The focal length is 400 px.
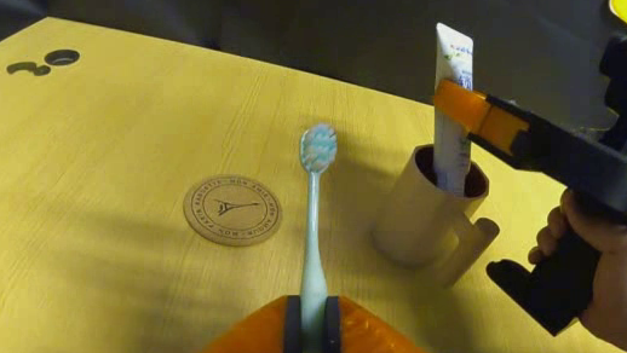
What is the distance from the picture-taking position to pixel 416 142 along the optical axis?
0.519 meters

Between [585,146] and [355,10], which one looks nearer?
[585,146]

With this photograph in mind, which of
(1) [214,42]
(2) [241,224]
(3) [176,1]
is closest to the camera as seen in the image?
(2) [241,224]

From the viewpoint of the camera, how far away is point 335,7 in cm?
49.8

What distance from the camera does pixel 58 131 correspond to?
0.350 m

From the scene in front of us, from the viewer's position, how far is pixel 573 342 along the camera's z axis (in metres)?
0.291

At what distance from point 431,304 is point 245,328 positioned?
237 mm

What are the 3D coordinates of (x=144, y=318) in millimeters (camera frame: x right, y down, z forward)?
(-117, 117, 239)

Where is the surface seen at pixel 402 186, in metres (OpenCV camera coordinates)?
(0.073, 0.010, 0.312)

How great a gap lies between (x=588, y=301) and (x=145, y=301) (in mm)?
291

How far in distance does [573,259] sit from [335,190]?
0.837 ft

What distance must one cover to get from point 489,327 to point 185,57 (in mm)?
560

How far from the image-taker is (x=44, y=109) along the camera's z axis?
1.198 ft

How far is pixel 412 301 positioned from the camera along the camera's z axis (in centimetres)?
30.9

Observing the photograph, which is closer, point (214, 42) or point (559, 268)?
point (559, 268)

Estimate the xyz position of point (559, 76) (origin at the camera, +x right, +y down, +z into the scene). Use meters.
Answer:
(0.425, -0.182, 0.548)

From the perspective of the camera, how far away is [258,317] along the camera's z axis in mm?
128

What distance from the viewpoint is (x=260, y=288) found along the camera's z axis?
0.289 m

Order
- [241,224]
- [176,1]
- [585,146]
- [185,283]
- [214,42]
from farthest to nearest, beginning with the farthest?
[214,42] > [176,1] > [241,224] > [185,283] > [585,146]

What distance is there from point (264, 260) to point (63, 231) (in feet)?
0.558

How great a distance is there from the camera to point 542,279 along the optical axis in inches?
8.18

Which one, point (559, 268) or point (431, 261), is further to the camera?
point (431, 261)

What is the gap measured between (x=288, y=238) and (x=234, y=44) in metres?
0.387
